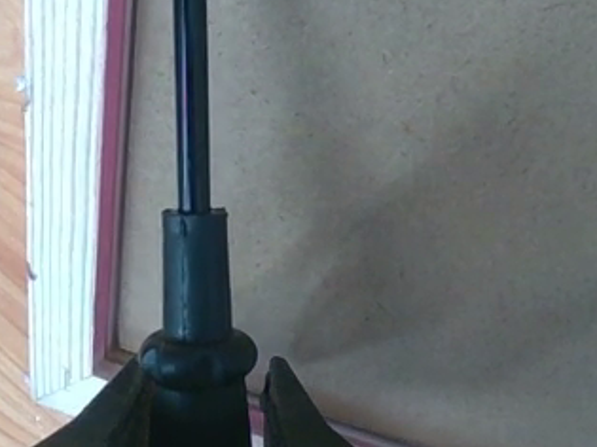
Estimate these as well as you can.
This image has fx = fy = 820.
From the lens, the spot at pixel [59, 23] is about 145 mm away.
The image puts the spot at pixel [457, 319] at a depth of 148 mm.
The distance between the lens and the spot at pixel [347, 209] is 144 mm.
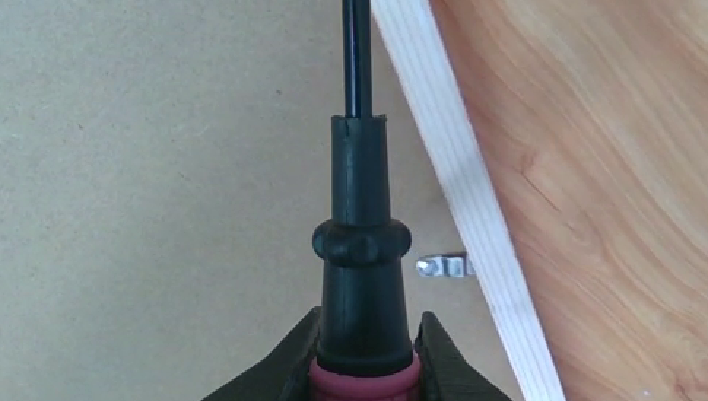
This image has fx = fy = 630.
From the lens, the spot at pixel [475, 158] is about 186 mm away.
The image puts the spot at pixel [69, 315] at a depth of 228 mm.
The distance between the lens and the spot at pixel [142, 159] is 197 mm.
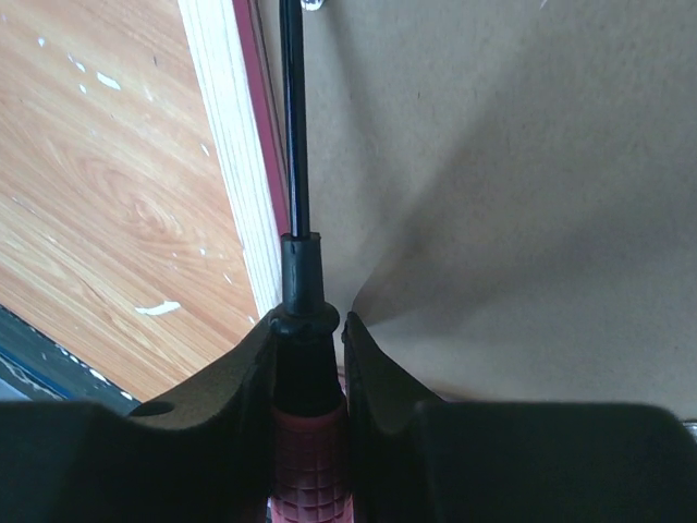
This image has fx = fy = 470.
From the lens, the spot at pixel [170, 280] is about 198 mm away.
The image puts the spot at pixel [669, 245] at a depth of 105 mm.
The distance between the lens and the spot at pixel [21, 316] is 288 mm.
